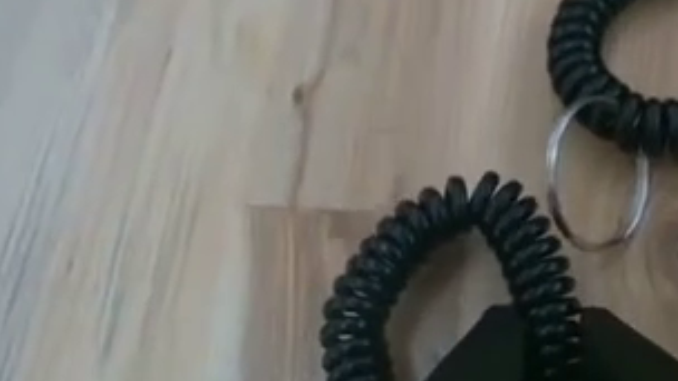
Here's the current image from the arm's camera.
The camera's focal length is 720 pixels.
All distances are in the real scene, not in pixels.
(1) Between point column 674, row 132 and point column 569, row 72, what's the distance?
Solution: 0.021 m
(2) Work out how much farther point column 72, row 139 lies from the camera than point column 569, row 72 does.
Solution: 0.033 m
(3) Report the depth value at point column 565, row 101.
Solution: 0.123 m
